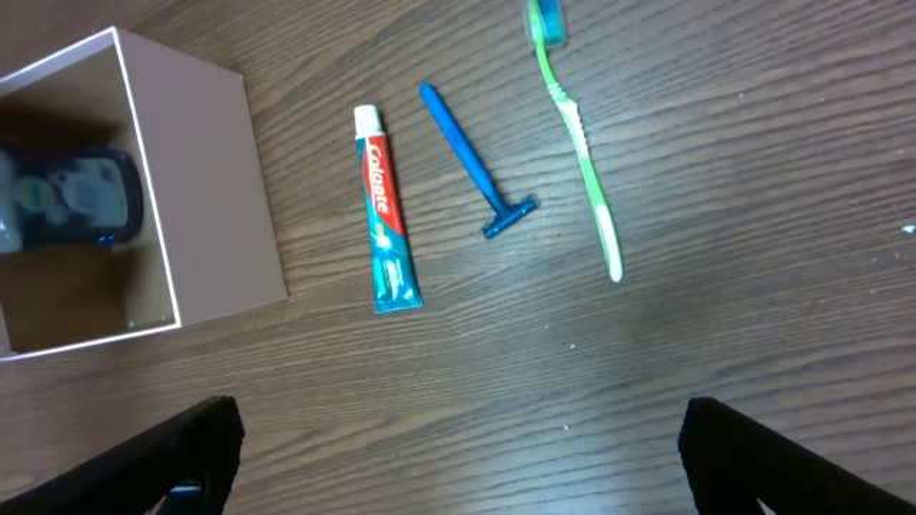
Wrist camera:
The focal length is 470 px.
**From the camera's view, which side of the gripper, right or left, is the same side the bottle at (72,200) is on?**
Left.

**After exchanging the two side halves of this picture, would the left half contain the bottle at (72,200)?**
No.

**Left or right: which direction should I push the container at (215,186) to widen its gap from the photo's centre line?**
Left.

